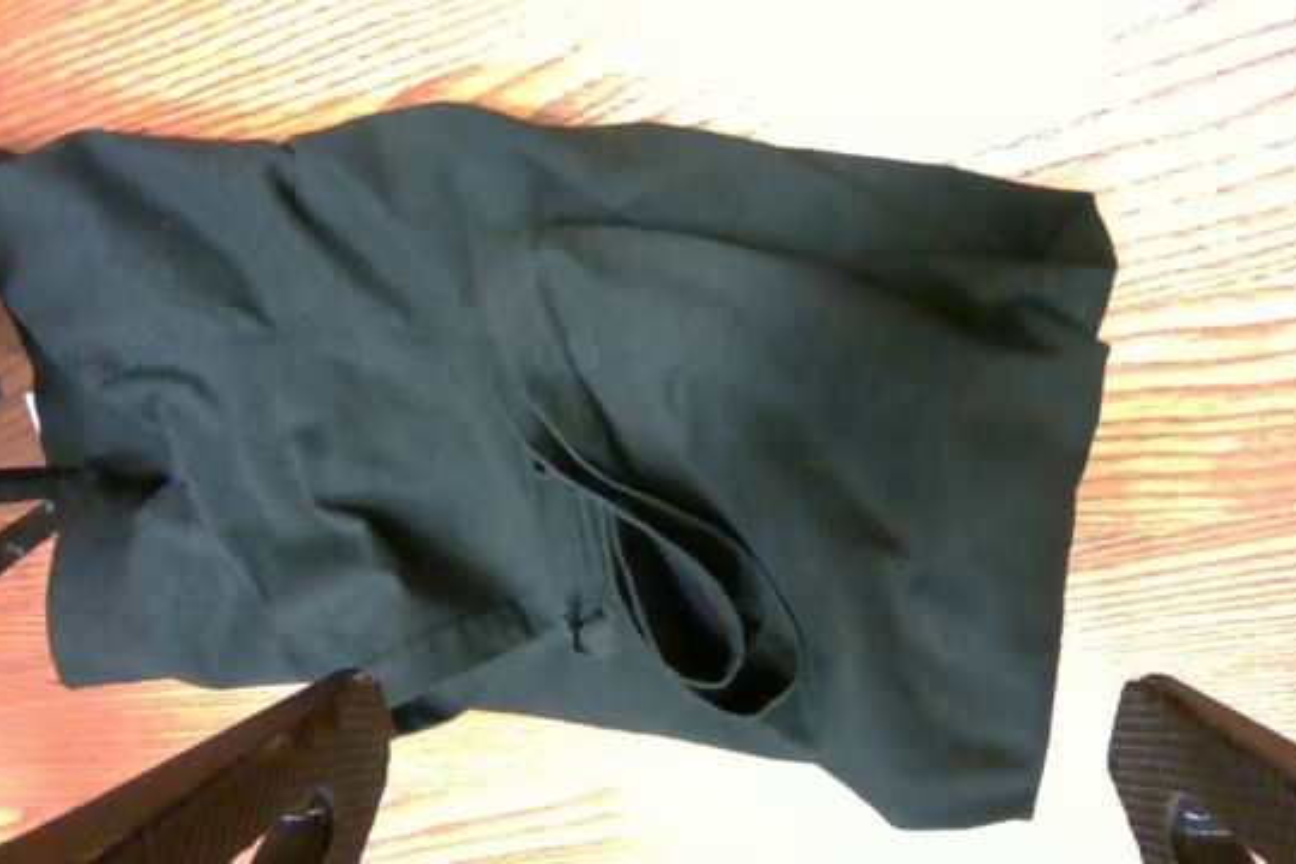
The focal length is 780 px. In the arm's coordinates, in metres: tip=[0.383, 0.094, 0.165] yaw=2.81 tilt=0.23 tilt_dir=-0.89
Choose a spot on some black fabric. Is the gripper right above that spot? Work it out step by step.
Black fabric: pixel (594, 411)
Where the gripper would land: (851, 390)
Offset right in the image ≈ -0.086 m
Offset up in the image ≈ -0.013 m
Image right, in the arm's axes = (cos(yaw), sin(yaw)) = (cos(2.81), sin(2.81)) = (-0.946, 0.326)
Image up, in the arm's axes = (-sin(yaw), cos(yaw)) = (-0.326, -0.946)
Move = offset right × image right + offset up × image up = -0.086 × (-0.946, 0.326) + (-0.013) × (-0.326, -0.946) = (0.086, -0.016) m
New position = tip + move = (0.383, 0.094) + (0.086, -0.016) = (0.469, 0.078) m
Length of the move = √(0.086² + (-0.016)²) = 0.087 m
Lined up (within 0.02 m)? 0.087 ≥ 0.02, so no
